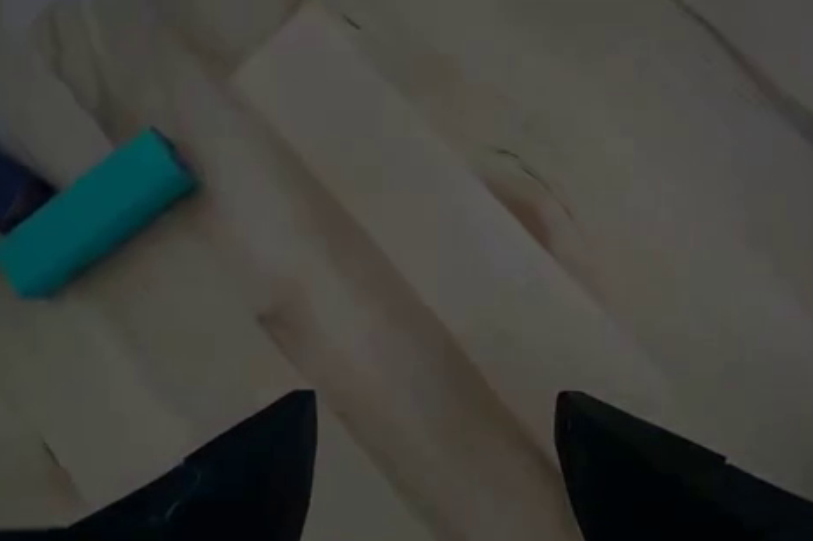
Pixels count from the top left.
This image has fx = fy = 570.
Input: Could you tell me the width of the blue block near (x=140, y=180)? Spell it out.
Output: Three centimetres
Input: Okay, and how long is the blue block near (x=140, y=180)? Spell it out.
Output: Eight centimetres
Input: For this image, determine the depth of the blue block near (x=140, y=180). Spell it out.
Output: Twenty centimetres
